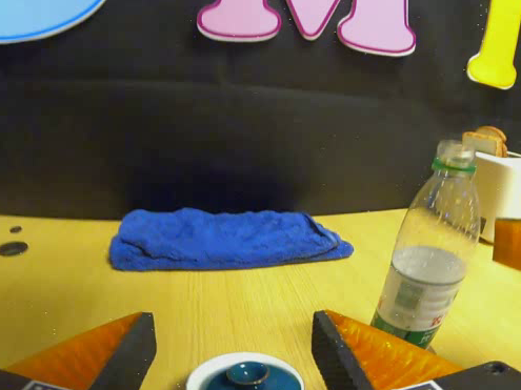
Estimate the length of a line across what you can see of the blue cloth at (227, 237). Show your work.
True size ~ 32.5 cm
Edge pixels: (112, 240), (338, 236)
Apparent size = sqrt((338 - 112)**2 + (240 - 236)**2) = 226 px
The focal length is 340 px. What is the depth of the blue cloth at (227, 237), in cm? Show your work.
Distance = focal length * true size / apparent size = 340 * 32.5 / 226 = 48.9 cm
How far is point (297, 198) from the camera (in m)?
0.601
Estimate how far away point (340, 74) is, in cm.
49.8
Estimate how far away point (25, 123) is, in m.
0.453
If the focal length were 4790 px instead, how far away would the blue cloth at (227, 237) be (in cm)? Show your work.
Distance = focal length * true size / apparent size = 4790 * 32.5 / 226 = 688.8 cm
